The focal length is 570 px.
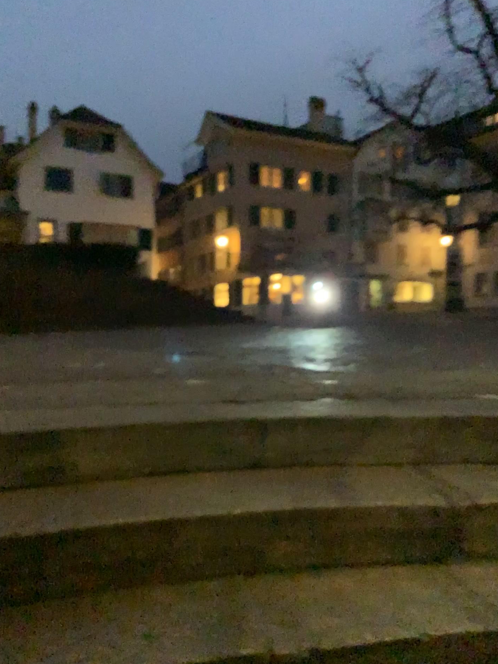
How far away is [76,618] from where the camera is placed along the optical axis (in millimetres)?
1181

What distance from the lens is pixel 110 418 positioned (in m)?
1.69

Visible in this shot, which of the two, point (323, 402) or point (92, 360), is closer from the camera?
point (323, 402)

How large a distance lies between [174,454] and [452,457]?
0.87 m

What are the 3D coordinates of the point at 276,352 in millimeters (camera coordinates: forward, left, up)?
(4104, -200, -150)

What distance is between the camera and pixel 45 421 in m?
1.64

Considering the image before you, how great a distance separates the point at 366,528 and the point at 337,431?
42 cm

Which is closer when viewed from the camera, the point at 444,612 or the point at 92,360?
the point at 444,612

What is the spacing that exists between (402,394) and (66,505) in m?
1.31

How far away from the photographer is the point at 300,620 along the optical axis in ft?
3.88

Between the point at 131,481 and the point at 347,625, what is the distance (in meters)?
0.68

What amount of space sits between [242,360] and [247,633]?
260 centimetres

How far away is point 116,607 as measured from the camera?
1.22 metres

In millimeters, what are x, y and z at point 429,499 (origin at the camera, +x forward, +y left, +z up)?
(1509, -478, -445)

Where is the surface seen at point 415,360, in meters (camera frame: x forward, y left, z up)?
(3.41, -1.00, -0.17)

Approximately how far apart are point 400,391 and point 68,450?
126cm

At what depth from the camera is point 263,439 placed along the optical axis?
1779 millimetres

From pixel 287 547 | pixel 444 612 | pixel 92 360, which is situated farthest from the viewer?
pixel 92 360

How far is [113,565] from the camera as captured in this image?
1301mm

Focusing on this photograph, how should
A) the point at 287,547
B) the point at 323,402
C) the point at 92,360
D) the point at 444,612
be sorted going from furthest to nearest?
the point at 92,360 → the point at 323,402 → the point at 287,547 → the point at 444,612

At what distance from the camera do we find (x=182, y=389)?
227cm

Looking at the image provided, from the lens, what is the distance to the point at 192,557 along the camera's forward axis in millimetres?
1361

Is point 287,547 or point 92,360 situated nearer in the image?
point 287,547
